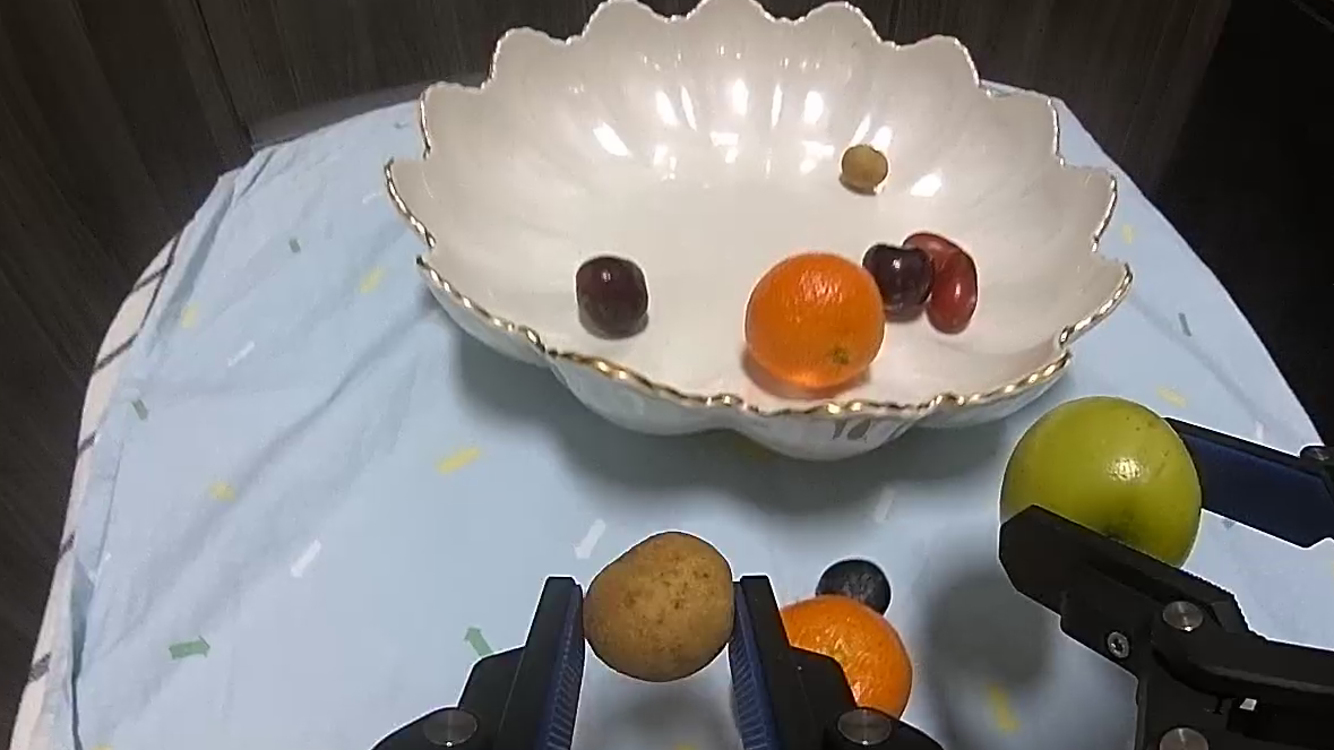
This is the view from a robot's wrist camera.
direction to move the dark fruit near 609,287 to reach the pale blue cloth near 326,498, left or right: left
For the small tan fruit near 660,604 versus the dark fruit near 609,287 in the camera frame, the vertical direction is down.
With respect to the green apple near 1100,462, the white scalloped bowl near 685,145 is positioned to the left in the frame.
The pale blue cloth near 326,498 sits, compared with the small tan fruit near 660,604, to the left in the photo.
